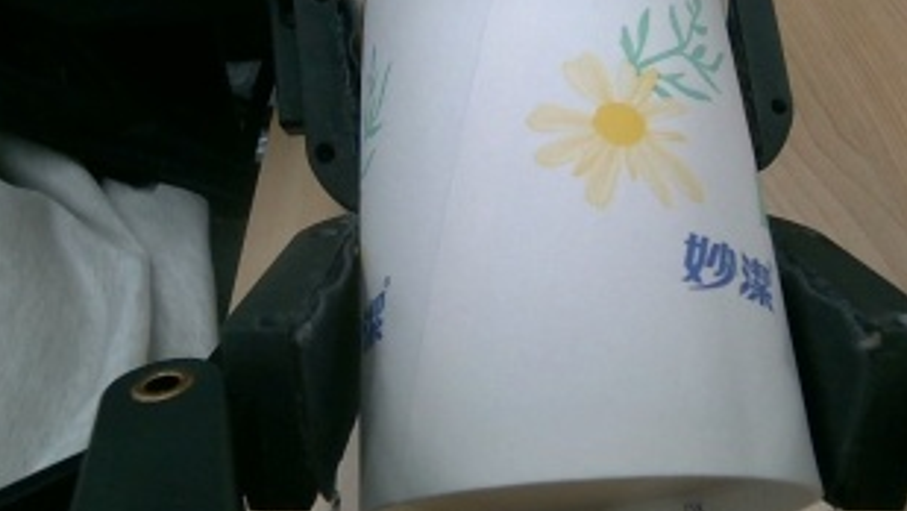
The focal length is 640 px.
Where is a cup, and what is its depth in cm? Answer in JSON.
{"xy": [570, 239], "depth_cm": 6.2}
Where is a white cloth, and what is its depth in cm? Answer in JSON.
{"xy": [27, 271], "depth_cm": 25.5}
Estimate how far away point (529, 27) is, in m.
0.073
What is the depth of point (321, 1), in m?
0.110
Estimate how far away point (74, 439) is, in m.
0.222
